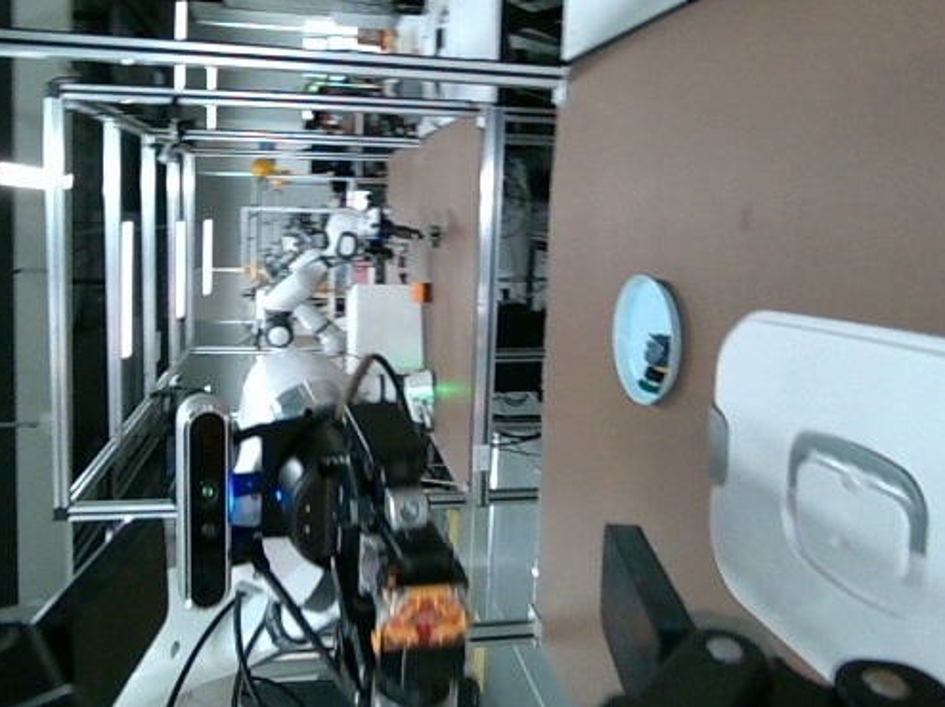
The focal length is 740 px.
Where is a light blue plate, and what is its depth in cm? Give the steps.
Pixel: (645, 316)
Edge pixels: (647, 278), (647, 404)
Size in the image = 404 - 278 = 126 px
True size ≈ 18.1 cm
Distance = focal length × true size / size in the image = 740 × 18.1 / 126 = 106.3 cm
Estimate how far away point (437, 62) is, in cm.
142.7
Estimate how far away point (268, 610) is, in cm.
42.1
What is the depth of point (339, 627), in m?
0.348
